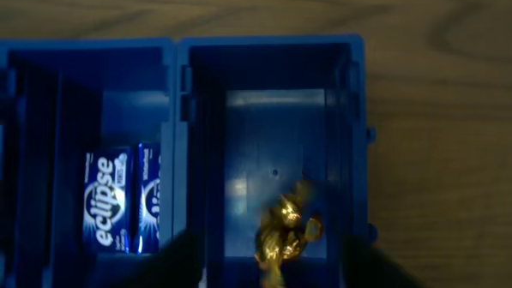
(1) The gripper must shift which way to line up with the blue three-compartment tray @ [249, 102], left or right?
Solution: I'm going with left.
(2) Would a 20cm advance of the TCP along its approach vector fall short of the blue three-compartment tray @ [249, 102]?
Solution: no
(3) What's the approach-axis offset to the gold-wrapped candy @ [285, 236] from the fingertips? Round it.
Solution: 7cm or so.
